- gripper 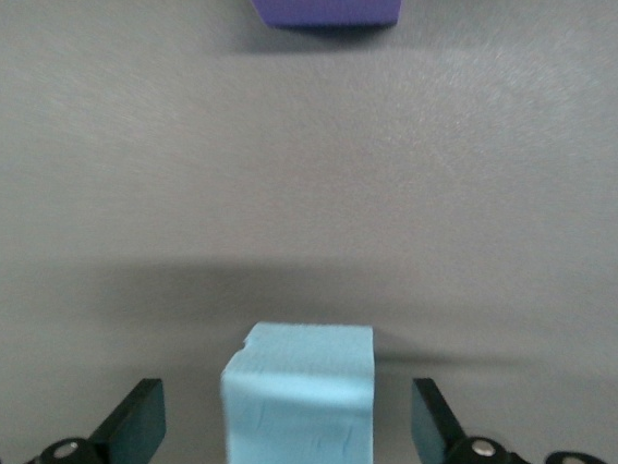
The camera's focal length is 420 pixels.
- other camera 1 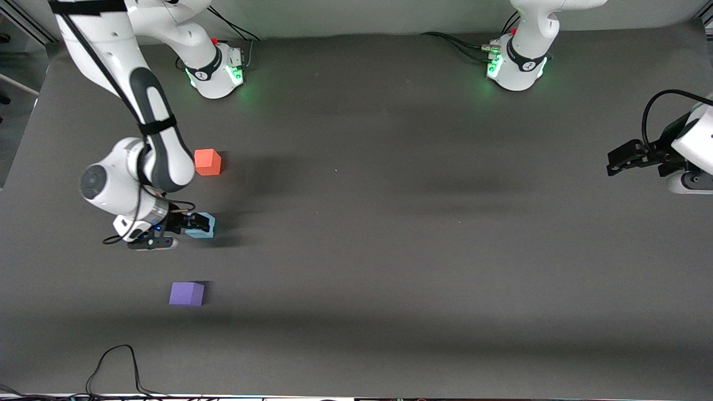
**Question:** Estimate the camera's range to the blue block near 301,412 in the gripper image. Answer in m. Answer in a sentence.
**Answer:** From where the picture was taken, the blue block near 301,412 in the gripper image is about 0.151 m away.

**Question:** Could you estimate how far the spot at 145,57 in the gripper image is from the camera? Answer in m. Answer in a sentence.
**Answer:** The camera is separated from the spot at 145,57 in the gripper image by 0.207 m.

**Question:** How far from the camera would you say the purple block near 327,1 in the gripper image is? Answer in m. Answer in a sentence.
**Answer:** The depth at the purple block near 327,1 in the gripper image is 0.171 m.

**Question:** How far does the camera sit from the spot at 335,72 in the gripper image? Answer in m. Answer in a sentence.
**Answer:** The camera's distance to the spot at 335,72 in the gripper image comes out to 0.198 m.

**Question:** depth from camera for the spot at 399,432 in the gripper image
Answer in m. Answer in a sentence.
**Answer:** The range from the camera to the spot at 399,432 in the gripper image is 0.212 m.

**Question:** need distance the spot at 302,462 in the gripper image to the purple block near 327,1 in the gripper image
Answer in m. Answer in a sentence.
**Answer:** distance from the spot at 302,462 in the gripper image to the purple block near 327,1 in the gripper image is roughly 0.179 m

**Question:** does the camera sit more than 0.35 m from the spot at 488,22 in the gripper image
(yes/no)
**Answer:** No

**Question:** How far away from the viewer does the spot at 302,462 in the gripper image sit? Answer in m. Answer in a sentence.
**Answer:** Seen from the camera, the spot at 302,462 in the gripper image lies at a depth of 0.152 m.

